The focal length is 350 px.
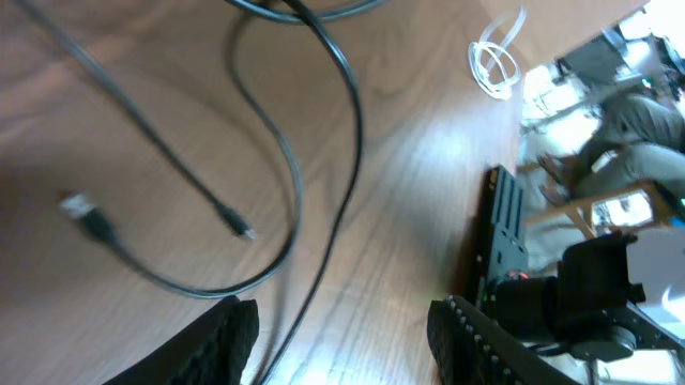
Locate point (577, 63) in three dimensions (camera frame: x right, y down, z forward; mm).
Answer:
(2012, -1121, 2983)

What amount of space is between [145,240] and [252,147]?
10.7 cm

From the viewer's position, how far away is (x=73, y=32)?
0.768ft

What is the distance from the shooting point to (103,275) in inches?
8.05

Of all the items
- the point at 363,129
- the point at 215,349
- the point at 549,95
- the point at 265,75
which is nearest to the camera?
the point at 215,349

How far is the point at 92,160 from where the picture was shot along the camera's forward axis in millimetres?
218

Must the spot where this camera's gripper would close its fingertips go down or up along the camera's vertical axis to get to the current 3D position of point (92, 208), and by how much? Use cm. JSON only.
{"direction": "up", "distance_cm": 2.4}

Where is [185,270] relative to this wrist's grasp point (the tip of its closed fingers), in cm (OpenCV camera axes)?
(-10.5, 1.8, 13.6)

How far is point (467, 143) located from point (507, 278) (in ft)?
0.630

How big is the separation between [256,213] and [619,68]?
11.570 ft

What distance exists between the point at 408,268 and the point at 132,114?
27.1 cm

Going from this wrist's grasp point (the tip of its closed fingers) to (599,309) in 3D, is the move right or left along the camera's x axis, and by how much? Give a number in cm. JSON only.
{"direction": "right", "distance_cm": 19.1}

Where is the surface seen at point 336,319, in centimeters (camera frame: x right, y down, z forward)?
(-0.7, 10.4, 28.6)

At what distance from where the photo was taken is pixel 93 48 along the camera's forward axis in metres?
0.239

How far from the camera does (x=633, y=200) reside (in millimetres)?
1769

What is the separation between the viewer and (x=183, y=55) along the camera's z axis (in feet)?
0.905

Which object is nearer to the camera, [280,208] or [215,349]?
[215,349]

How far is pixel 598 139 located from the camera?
1711 millimetres

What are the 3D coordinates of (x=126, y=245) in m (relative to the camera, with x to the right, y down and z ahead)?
(-0.137, 0.033, 0.216)

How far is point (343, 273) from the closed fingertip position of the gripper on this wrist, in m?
0.211

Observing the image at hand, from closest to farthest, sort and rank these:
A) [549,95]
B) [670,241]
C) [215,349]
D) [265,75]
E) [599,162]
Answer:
[215,349] → [670,241] → [265,75] → [599,162] → [549,95]

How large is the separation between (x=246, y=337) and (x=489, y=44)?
686 mm

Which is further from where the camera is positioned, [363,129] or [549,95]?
[549,95]

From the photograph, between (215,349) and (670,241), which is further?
(670,241)

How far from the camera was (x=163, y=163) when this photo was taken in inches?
9.57

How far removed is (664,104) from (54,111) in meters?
2.217

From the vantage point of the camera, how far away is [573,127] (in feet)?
9.059
